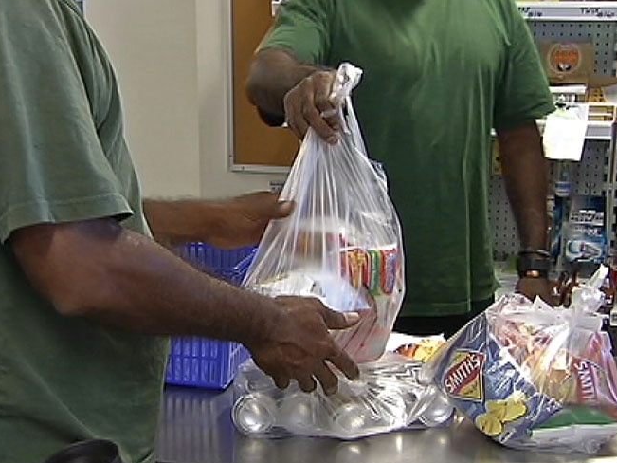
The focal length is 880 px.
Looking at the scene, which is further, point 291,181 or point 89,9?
point 89,9

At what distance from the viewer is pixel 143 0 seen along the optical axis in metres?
3.15

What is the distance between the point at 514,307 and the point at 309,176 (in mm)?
371

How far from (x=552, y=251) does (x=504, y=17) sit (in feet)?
3.26

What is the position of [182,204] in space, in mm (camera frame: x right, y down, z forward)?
(-211, -45, 1476)

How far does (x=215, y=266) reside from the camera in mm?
1527

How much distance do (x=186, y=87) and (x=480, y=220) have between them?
59.6 inches

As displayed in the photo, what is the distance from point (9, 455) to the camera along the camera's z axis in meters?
0.91

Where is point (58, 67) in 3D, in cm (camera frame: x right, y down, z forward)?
(-24, -16, 84)

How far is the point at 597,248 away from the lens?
9.24ft

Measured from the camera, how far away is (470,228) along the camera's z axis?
6.81 ft

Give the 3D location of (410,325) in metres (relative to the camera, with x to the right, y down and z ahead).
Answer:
(0.24, 0.22, 2.05)

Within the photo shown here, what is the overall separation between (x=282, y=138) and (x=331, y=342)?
7.45 ft

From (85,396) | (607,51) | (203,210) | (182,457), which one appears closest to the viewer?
(85,396)

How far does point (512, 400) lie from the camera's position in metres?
1.18

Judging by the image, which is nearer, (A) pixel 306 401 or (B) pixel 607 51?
(A) pixel 306 401

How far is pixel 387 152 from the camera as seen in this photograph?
2003 millimetres

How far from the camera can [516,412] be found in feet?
3.86

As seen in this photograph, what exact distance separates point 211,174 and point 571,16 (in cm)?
146

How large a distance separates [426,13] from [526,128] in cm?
39

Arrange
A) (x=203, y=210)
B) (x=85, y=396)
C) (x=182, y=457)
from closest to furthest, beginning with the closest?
1. (x=85, y=396)
2. (x=182, y=457)
3. (x=203, y=210)

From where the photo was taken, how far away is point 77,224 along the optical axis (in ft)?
2.79

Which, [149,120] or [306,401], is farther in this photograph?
[149,120]
